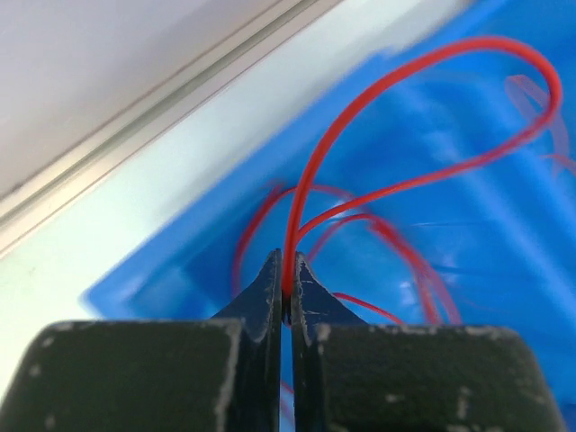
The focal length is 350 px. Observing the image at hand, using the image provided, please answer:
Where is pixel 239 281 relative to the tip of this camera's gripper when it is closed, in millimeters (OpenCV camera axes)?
(-33, 25, 89)

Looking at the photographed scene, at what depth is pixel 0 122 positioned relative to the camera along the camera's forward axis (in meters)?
0.187

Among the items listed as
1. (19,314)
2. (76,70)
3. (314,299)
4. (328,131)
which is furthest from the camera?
(19,314)

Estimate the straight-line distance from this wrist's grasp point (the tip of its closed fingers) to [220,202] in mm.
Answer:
39

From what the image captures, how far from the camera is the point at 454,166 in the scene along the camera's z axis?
0.176 m

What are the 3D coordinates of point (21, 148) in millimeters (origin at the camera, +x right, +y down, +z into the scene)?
(-167, -44, 215)

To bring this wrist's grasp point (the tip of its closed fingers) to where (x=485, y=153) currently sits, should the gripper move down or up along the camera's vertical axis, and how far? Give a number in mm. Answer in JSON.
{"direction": "up", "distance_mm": 49}

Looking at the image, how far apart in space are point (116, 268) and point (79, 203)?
128mm

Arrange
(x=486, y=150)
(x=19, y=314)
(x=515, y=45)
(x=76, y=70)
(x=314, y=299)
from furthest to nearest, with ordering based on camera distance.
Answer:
(x=515, y=45) > (x=19, y=314) > (x=76, y=70) > (x=486, y=150) > (x=314, y=299)

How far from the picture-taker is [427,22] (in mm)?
275

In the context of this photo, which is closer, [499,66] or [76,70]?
[76,70]

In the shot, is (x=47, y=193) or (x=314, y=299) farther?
(x=47, y=193)

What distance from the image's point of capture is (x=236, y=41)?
0.945 ft

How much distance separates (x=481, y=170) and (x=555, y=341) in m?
0.097

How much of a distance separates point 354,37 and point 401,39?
0.128ft

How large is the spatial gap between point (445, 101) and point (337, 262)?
126 millimetres

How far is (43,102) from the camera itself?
19.7cm

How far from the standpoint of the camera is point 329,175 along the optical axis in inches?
9.45

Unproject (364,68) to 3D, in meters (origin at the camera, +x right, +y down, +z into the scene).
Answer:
(0.030, -0.061, 0.143)

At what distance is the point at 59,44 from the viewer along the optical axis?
6.73 inches

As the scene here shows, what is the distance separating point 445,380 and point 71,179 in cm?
25.6

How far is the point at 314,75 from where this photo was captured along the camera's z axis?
0.256 m

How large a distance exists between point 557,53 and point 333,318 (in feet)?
0.931

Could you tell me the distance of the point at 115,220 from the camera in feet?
0.744

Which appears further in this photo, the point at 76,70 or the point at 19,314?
the point at 19,314

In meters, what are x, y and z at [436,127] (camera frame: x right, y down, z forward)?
(0.071, -0.045, 0.171)

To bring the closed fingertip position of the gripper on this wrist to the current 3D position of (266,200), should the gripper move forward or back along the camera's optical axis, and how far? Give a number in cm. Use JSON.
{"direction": "forward", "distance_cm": 9.1}
